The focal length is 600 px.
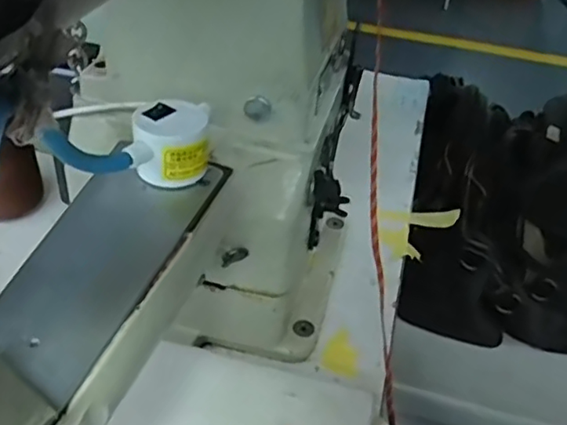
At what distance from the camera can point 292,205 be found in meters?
0.342

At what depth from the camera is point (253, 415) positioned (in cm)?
35.5

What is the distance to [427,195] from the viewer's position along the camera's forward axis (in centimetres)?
67.9

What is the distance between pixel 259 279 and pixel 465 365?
1.324 ft

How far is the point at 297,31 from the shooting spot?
0.299 m

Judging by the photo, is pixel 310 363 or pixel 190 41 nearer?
pixel 190 41

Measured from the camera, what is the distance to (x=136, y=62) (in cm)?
33.0

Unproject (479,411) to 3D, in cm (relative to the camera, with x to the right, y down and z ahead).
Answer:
(21.3, 21.6, 64.3)

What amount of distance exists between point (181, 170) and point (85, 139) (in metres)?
0.094

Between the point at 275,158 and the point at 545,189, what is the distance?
1.304 feet

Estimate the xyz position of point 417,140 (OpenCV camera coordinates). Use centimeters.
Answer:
(14.5, -7.8, 64.6)

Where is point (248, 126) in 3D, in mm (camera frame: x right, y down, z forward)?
(-19, -48, 336)

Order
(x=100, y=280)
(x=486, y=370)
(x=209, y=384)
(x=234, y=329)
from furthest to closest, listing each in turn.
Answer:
(x=486, y=370)
(x=234, y=329)
(x=209, y=384)
(x=100, y=280)

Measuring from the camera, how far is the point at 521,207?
63.9 centimetres

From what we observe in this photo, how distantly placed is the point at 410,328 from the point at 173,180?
0.491 metres

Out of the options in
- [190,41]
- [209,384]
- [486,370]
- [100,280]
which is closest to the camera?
[100,280]

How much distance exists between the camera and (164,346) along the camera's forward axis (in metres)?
0.390

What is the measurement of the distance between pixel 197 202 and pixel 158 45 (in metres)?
0.092

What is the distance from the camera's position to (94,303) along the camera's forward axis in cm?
24.9

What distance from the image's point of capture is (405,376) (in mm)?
665

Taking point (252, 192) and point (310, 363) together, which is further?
point (310, 363)

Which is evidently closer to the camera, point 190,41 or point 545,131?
point 190,41

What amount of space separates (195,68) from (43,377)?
17.9cm
